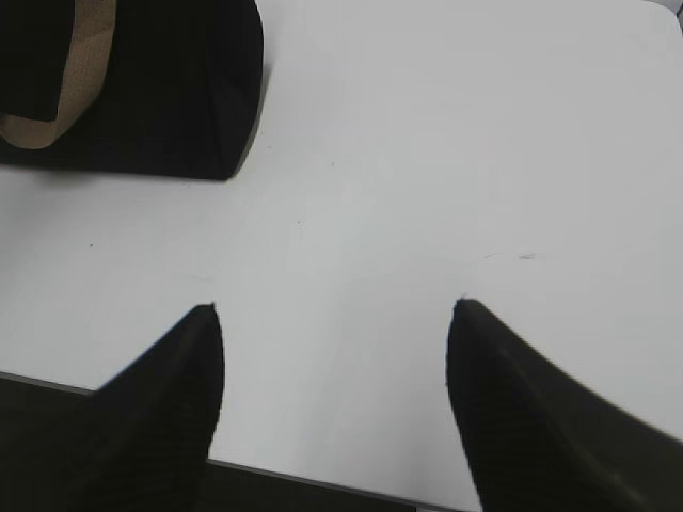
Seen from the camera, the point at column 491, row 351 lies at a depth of 9.4 cm.
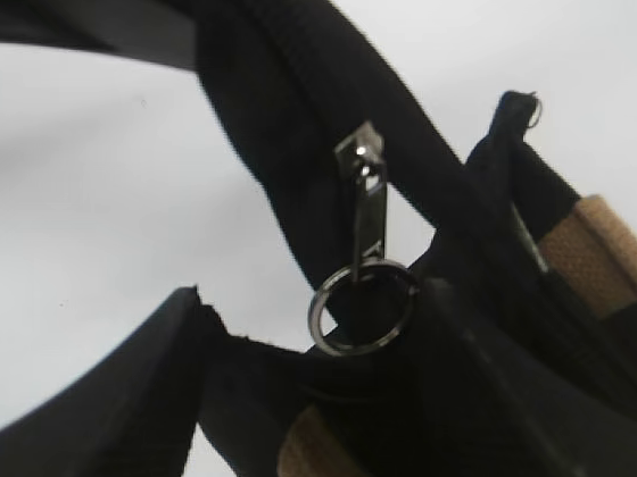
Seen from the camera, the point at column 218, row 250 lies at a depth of 34.2 cm.
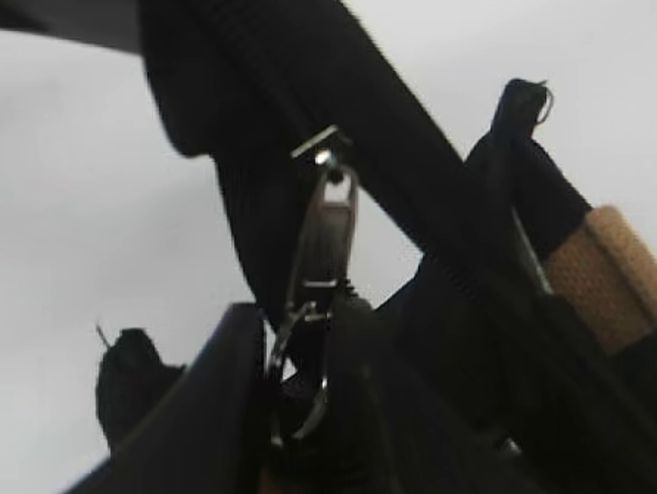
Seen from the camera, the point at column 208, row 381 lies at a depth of 9.1 cm.
